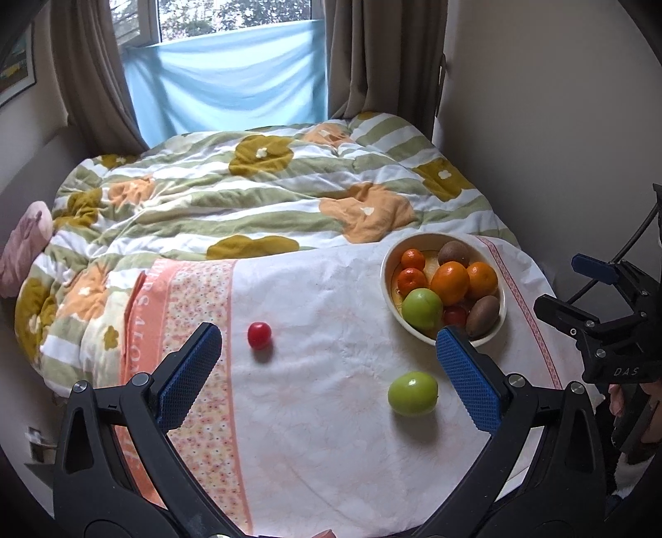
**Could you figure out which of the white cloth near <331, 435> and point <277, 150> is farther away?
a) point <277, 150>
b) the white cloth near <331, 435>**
a

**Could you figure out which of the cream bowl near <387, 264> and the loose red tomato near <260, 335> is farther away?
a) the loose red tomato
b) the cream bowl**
b

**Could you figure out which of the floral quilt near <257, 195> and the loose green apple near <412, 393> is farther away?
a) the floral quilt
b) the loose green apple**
a

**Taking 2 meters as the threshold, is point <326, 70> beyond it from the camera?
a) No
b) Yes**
a

